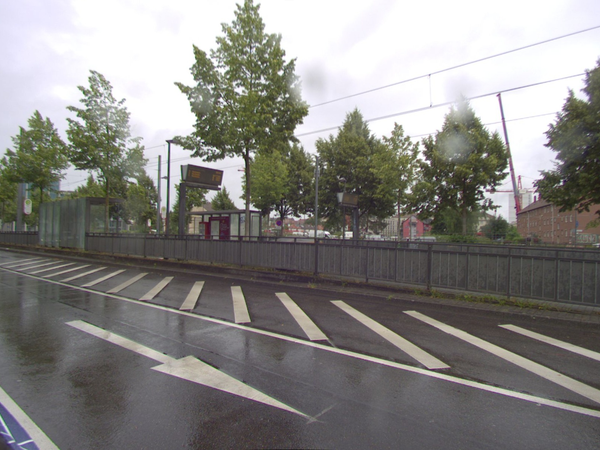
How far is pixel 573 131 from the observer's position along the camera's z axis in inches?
959

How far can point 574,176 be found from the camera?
25.8 meters

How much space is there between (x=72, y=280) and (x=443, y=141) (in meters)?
26.0

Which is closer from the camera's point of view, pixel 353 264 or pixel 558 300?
pixel 558 300

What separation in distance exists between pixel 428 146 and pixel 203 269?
23163 millimetres

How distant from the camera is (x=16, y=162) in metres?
23.0

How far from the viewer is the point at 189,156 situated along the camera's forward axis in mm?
12329

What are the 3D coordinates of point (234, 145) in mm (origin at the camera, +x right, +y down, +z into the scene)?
(-1867, -2215, 10646)

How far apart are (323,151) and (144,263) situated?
76.9ft

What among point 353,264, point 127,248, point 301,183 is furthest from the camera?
point 301,183

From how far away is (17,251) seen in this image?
24291mm

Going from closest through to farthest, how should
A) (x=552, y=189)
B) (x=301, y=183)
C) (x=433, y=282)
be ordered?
(x=433, y=282) → (x=552, y=189) → (x=301, y=183)

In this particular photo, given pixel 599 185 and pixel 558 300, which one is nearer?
pixel 558 300

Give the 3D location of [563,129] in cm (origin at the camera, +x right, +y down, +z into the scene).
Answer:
(1837, -648, 2656)

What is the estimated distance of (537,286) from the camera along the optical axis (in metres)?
6.47

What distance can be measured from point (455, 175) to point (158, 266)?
2351cm

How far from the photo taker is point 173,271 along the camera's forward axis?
12.5m

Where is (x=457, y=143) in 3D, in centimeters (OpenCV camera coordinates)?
(1179, -593, 2825)

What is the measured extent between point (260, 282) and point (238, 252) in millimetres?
1802

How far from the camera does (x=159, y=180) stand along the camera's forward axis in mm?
36497

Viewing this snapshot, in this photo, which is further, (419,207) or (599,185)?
(419,207)

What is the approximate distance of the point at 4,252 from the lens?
83.0ft

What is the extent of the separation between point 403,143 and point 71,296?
1776 cm
